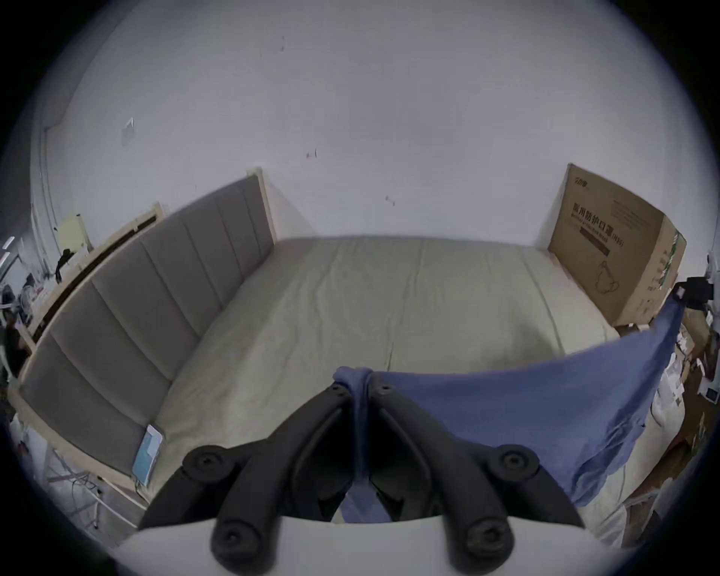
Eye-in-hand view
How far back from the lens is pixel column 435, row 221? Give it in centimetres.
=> Depth: 91.3 centimeters.
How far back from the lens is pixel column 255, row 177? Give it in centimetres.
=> Depth: 79.6 centimeters.
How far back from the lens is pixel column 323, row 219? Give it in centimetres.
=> Depth: 97.1 centimeters.
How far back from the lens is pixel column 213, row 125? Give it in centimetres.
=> Depth: 67.3 centimeters.
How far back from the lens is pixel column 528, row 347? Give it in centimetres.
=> Depth: 43.9 centimeters.
